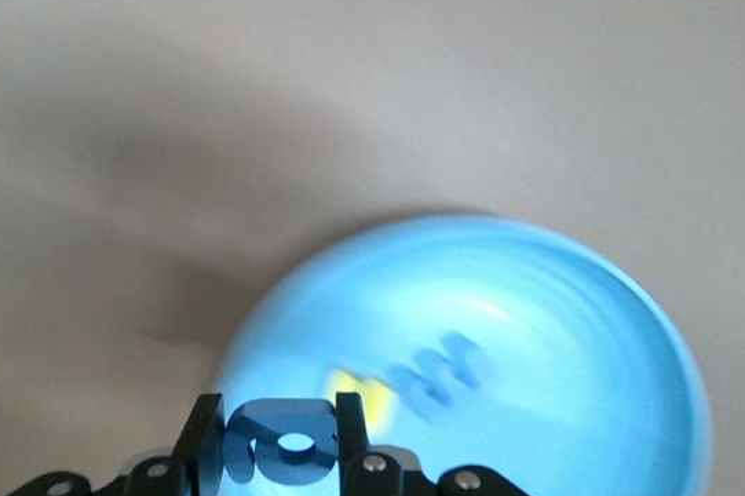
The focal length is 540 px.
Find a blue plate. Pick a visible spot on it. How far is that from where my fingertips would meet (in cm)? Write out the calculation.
Where the fingertips would meet: at (279, 419), depth ≈ 16.4 cm
Blue plate: at (496, 346), depth ≈ 22.3 cm
Ahead = object depth - fingertip depth = 22.3 - 16.4 = 5.9 cm
Right of the fingertips ≈ 8.7 cm
Down from the fingertips ≈ -0.9 cm
Distance = √(ahead² + right² + down²) = √(5.9² + 8.7² + (-0.9)²) = 10.6 cm
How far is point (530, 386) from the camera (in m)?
0.226
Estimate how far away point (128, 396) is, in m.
0.234
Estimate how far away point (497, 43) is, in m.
0.208
